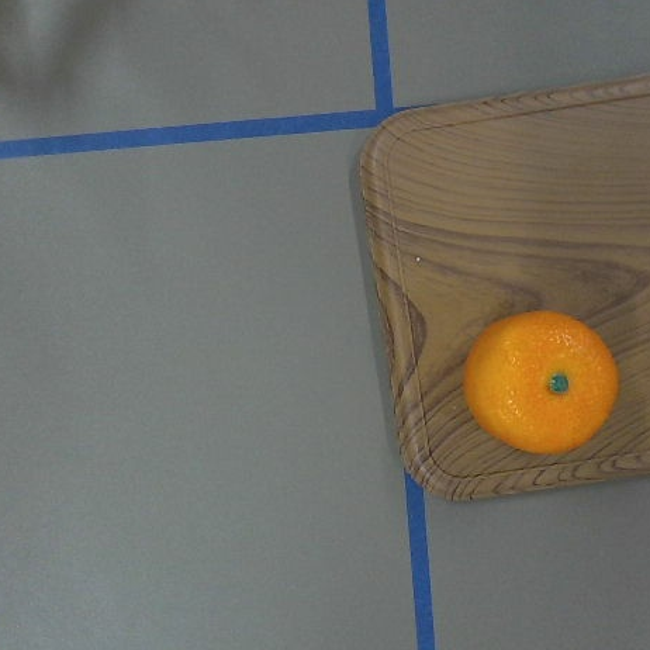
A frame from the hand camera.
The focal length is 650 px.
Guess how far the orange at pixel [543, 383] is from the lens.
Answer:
0.308 m
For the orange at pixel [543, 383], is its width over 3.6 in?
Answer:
No
